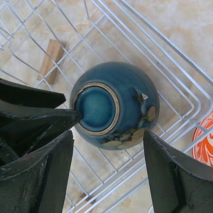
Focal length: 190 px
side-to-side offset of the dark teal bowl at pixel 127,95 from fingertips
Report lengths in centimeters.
right 1.9 centimeters
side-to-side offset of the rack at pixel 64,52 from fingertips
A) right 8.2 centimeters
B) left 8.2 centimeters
B
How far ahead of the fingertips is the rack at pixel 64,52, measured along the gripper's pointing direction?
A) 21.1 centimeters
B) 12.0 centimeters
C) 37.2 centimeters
A
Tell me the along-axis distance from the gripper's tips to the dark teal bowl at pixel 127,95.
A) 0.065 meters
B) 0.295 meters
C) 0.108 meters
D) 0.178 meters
A
